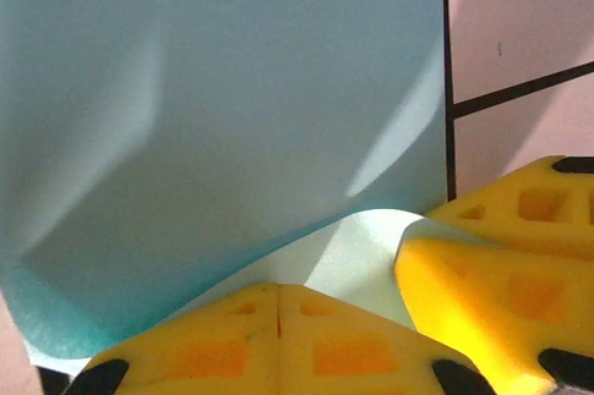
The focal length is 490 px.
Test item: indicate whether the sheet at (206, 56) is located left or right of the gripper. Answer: left
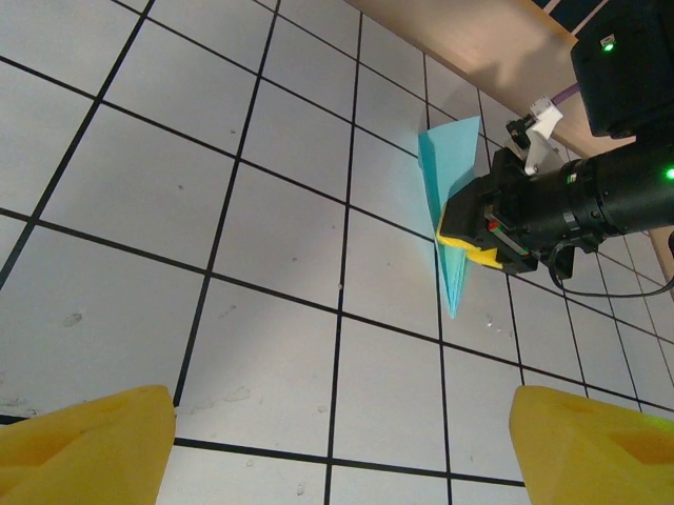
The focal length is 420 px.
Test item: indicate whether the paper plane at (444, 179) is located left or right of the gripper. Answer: right
